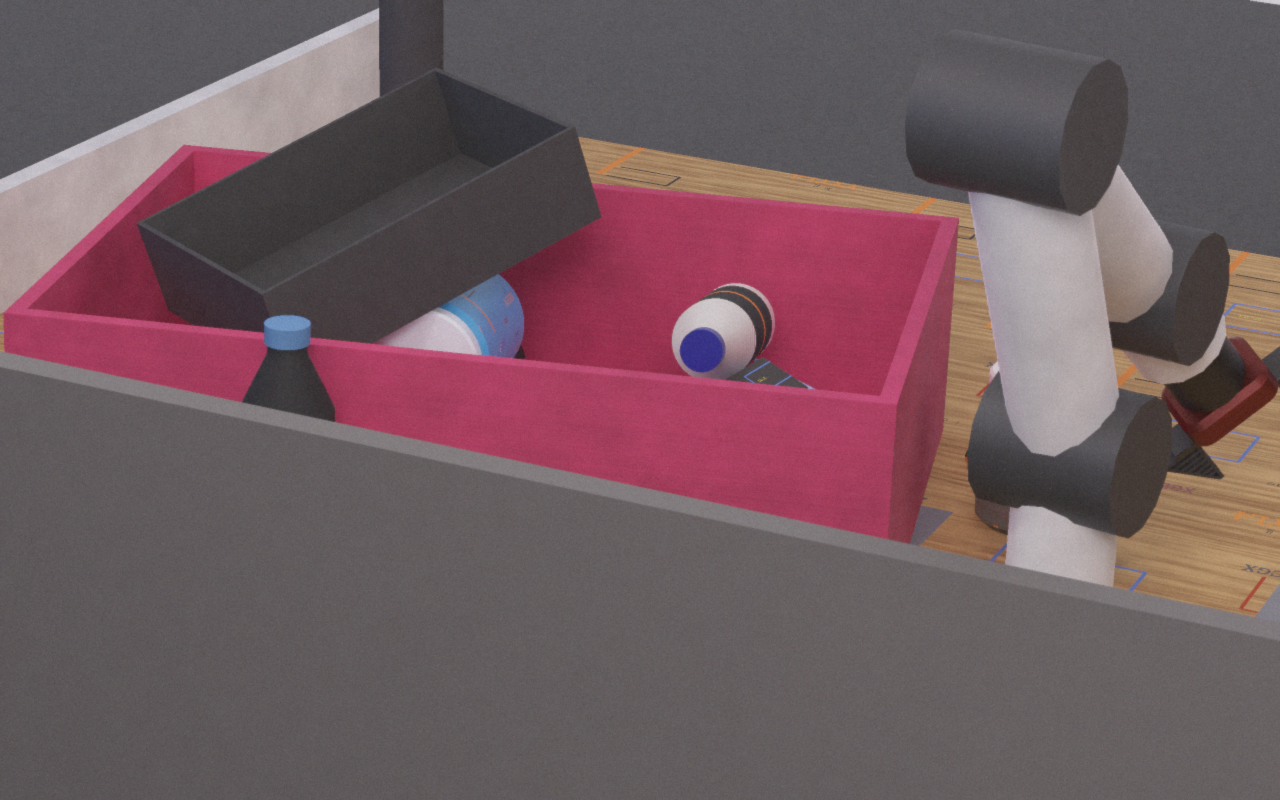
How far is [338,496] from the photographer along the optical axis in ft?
6.013

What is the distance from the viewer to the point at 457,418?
7.662ft

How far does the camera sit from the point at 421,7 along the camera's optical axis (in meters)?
2.708

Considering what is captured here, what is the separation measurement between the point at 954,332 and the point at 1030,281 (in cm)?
88.8

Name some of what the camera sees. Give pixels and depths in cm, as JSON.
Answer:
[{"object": "bin", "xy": [364, 195], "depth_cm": 259.9}]

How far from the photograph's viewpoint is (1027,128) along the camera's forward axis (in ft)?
6.352

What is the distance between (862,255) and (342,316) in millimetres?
452

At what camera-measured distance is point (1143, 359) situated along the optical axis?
2.318m

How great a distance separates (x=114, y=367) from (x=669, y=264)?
0.496 m

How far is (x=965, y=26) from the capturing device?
6517 millimetres

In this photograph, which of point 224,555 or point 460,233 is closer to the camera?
point 224,555

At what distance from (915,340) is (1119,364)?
1.663ft

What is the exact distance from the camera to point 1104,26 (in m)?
6.556

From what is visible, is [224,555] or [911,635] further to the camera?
[224,555]

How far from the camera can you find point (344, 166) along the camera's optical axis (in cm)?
258.2

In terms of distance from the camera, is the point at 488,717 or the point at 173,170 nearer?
the point at 488,717

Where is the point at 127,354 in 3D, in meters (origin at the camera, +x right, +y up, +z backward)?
(-0.341, 0.030, -2.363)

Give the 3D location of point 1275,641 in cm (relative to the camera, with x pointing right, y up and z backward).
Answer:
(29.3, -11.1, -163.6)
